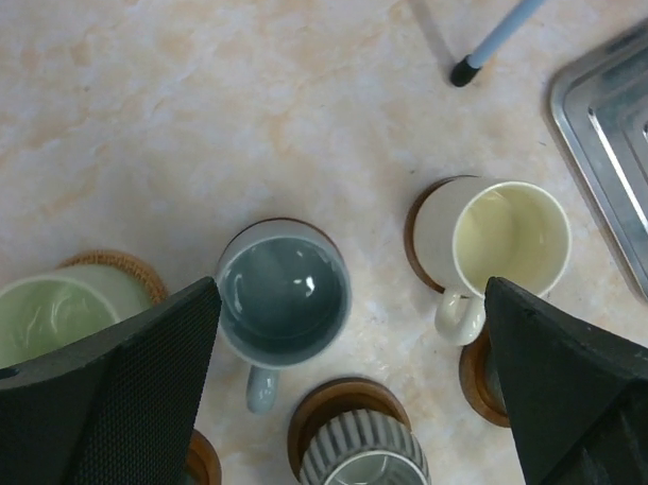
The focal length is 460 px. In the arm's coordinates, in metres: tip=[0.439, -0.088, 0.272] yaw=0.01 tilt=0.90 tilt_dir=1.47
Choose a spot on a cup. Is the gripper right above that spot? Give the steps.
Cup: pixel (283, 282)
Going straight down, the gripper lands at: (314, 262)
Error right in the picture ≈ -0.024 m
Error up in the picture ≈ -0.017 m
Picture right, in the arm's axes = (cos(yaw), sin(yaw)) = (cos(0.01), sin(0.01)) = (1.000, 0.010)
Picture up, in the arm's axes = (-sin(yaw), cos(yaw)) = (-0.010, 1.000)
Move = error right * picture right + error up * picture up = -0.024 * (1.000, 0.010) + (-0.017) * (-0.010, 1.000) = (-0.024, -0.017) m
Goal = tip + move = (0.439, -0.088) + (-0.024, -0.017) = (0.415, -0.105) m
Distance to move = sqrt((-0.024)^2 + (-0.017)^2) = 0.029 m
Lined up (within 0.02 m)? 0.029 >= 0.02, so no
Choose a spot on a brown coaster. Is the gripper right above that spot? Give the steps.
Brown coaster: pixel (348, 394)
Going straight down, the gripper lands at: (314, 262)
Error right in the picture ≈ 0.032 m
Error up in the picture ≈ -0.116 m
Picture right, in the arm's axes = (cos(yaw), sin(yaw)) = (cos(0.01), sin(0.01)) = (1.000, 0.010)
Picture up, in the arm's axes = (-sin(yaw), cos(yaw)) = (-0.010, 1.000)
Move = error right * picture right + error up * picture up = 0.032 * (1.000, 0.010) + (-0.116) * (-0.010, 1.000) = (0.033, -0.116) m
Goal = tip + move = (0.439, -0.088) + (0.033, -0.116) = (0.472, -0.204) m
Distance to move = sqrt(0.033^2 + (-0.116)^2) = 0.121 m
Lined up (within 0.02 m)? 0.121 >= 0.02, so no
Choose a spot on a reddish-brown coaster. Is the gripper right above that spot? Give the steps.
Reddish-brown coaster: pixel (486, 405)
Going straight down, the gripper lands at: (314, 262)
Error right in the picture ≈ 0.157 m
Error up in the picture ≈ -0.133 m
Picture right, in the arm's axes = (cos(yaw), sin(yaw)) = (cos(0.01), sin(0.01)) = (1.000, 0.010)
Picture up, in the arm's axes = (-sin(yaw), cos(yaw)) = (-0.010, 1.000)
Move = error right * picture right + error up * picture up = 0.157 * (1.000, 0.010) + (-0.133) * (-0.010, 1.000) = (0.158, -0.131) m
Goal = tip + move = (0.439, -0.088) + (0.158, -0.131) = (0.597, -0.219) m
Distance to move = sqrt(0.158^2 + (-0.131)^2) = 0.205 m
Lined up (within 0.02 m)? 0.205 >= 0.02, so no
